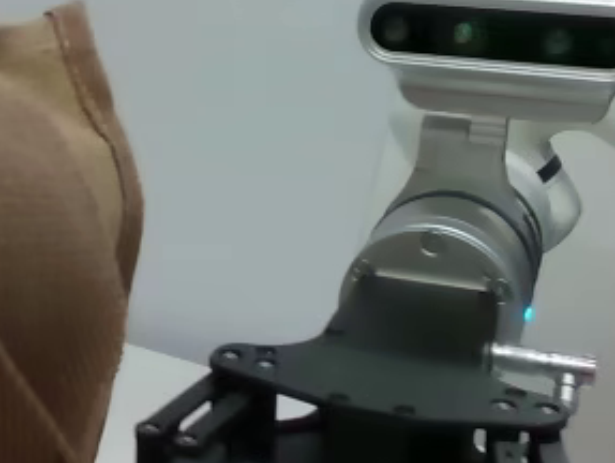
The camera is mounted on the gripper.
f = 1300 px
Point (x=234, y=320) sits 1.00 metres from the camera.
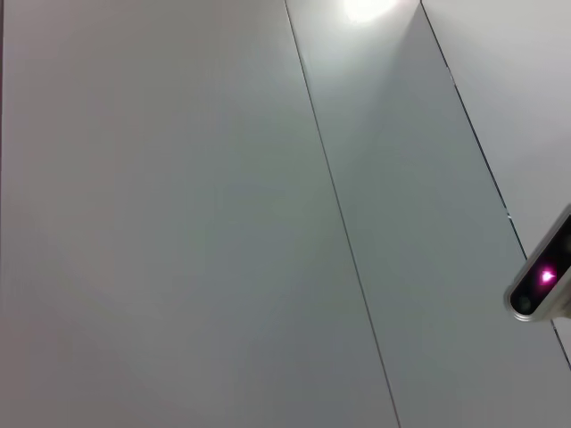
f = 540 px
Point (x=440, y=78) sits 0.94 metres from the camera.
